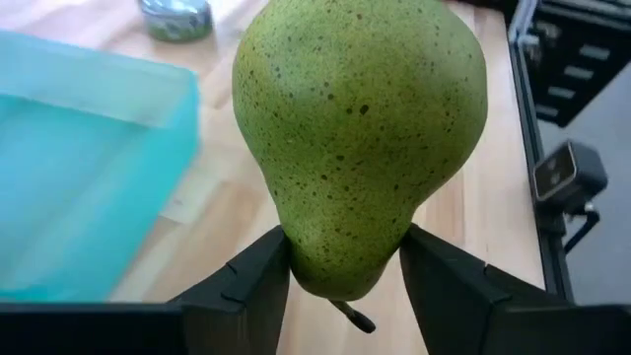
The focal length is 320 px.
1. Given the spot at <360, 248> and the spot at <345, 36>, return the one closer to the camera.
the spot at <345, 36>
2. What's the length of the vector from the spot at <360, 248> to the spot at <266, 128>, in cm? Round it.
4 cm
3. Please tell me the depth of the spot at <265, 256> as seen from the camera. Report lengths in cm. Round it.
8 cm
